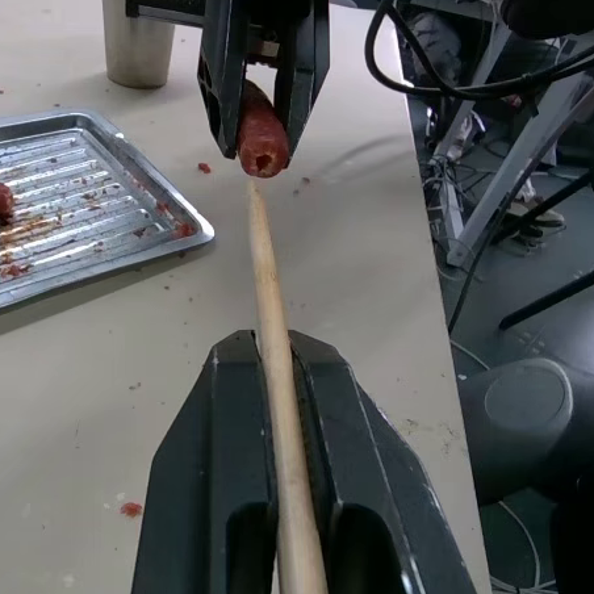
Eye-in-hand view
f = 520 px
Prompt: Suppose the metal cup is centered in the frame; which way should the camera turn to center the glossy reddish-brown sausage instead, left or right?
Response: right

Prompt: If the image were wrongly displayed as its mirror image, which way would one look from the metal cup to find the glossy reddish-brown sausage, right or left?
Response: left

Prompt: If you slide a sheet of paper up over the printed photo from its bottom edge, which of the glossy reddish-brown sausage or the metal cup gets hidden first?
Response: the glossy reddish-brown sausage

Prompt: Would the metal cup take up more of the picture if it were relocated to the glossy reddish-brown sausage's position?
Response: yes

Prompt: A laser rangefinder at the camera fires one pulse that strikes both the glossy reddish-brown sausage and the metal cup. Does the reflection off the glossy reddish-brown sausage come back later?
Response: no

